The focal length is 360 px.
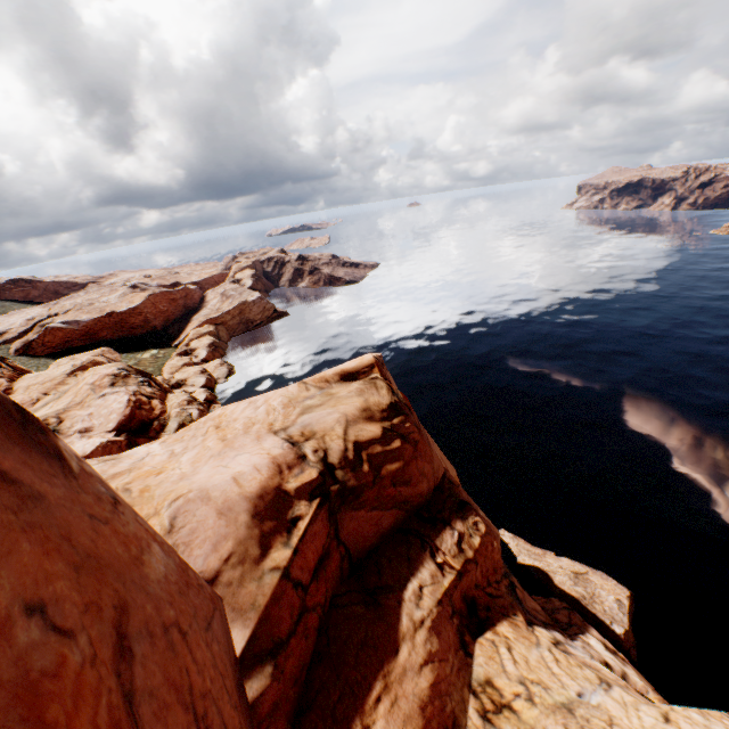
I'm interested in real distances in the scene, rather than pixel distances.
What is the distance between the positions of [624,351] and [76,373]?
85.7 metres

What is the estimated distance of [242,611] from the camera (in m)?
9.54

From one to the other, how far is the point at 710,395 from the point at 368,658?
2063 inches

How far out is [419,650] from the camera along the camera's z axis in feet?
37.1

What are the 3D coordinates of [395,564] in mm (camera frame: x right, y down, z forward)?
(1154, 7365, 13430)

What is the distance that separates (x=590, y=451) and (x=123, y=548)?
43.5 metres

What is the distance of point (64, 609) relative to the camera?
268 cm

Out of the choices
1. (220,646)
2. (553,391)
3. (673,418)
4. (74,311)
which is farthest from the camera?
(74,311)

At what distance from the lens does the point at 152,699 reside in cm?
321

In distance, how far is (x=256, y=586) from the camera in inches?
397

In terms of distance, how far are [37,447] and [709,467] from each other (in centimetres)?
4777

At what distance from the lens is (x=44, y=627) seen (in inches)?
96.7

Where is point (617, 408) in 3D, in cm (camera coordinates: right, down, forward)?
(3027, 524, 4353)

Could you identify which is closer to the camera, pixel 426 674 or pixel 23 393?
pixel 426 674

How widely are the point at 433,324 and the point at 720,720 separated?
2666 inches

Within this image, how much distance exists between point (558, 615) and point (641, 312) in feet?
220

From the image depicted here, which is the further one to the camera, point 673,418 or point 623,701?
point 673,418

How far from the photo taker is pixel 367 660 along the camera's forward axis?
35.2 feet

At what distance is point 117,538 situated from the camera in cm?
434

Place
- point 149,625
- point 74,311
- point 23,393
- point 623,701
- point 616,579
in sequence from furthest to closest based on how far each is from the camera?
point 74,311 > point 23,393 > point 616,579 > point 623,701 > point 149,625

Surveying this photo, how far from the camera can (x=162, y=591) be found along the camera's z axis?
4.39 m

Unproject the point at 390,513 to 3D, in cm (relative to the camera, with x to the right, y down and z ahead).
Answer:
(104, 602, 1477)

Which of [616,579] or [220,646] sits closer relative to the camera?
[220,646]
